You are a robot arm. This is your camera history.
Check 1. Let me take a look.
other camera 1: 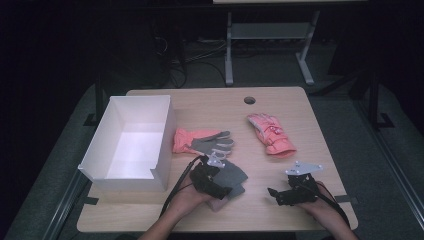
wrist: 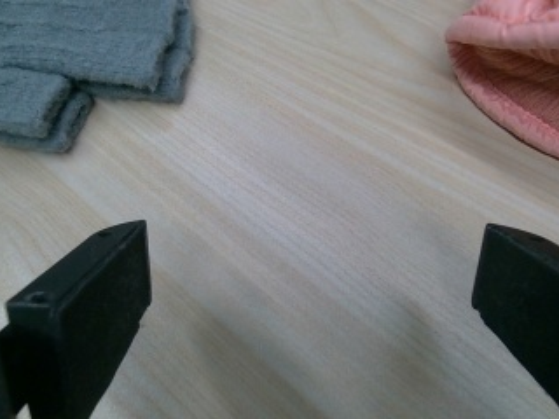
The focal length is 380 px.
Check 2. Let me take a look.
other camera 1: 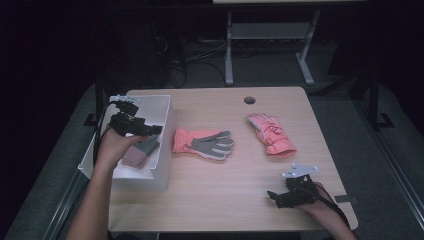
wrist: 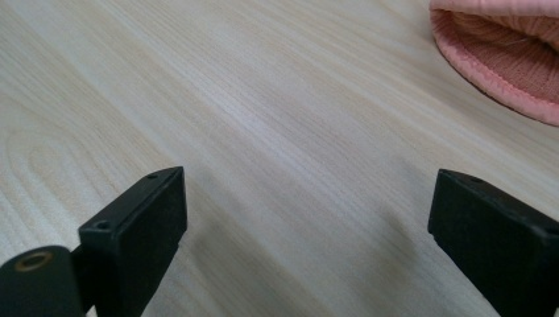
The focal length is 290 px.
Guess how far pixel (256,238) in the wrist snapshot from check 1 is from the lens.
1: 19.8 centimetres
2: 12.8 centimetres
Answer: 2
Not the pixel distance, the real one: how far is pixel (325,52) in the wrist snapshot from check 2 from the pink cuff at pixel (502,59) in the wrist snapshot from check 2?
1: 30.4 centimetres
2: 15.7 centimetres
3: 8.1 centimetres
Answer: 3
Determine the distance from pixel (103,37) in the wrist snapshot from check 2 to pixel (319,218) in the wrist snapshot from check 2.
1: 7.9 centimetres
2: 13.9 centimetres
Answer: 2
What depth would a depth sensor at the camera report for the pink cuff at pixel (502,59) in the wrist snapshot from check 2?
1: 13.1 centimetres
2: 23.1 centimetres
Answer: 1
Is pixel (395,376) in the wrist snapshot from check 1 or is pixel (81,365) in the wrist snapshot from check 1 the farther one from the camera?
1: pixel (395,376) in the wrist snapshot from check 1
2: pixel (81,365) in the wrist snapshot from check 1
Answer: 1
